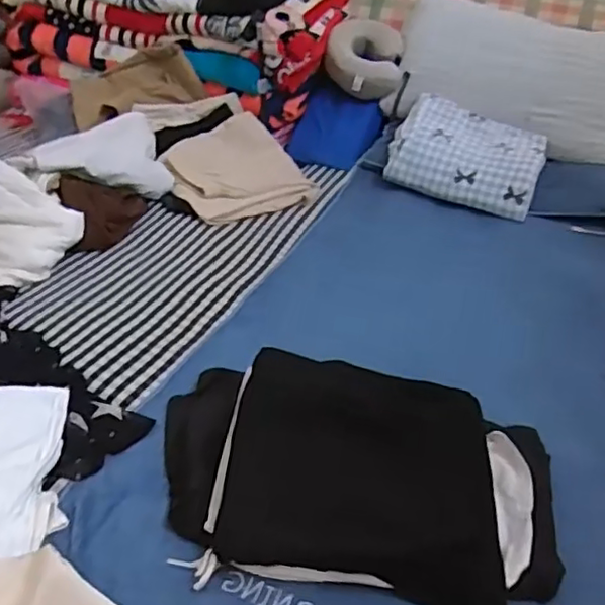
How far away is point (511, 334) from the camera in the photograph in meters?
1.103

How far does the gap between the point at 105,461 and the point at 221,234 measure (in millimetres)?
647

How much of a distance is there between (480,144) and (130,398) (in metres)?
1.129

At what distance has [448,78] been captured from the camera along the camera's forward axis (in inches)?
67.99

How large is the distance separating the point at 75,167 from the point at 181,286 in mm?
397

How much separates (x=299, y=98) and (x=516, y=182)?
645mm

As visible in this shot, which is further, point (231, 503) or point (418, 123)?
point (418, 123)

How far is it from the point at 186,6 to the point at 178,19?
42 millimetres

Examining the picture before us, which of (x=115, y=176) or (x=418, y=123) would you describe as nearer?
(x=115, y=176)

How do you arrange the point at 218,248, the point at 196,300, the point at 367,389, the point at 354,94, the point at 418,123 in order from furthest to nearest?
1. the point at 354,94
2. the point at 418,123
3. the point at 218,248
4. the point at 196,300
5. the point at 367,389

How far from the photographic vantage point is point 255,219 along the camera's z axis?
140.6 centimetres

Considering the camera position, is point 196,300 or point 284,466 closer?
point 284,466

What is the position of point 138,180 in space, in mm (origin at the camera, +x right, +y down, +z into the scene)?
(-379, -281, 1422)

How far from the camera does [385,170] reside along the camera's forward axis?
1.585 metres

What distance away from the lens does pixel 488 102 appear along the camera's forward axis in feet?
5.641

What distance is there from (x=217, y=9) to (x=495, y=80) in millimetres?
773

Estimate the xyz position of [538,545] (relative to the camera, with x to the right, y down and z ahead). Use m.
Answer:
(0.279, 0.287, 0.728)

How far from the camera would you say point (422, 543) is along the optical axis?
2.346 ft

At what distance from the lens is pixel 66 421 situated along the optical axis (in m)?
0.847

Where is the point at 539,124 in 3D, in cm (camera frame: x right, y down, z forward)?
(64.0, -47.9, 166.4)

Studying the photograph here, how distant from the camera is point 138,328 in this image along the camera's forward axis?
1.062 meters

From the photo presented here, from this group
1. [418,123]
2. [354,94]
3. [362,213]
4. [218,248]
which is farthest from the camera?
[354,94]

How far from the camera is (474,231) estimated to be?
144.4 cm
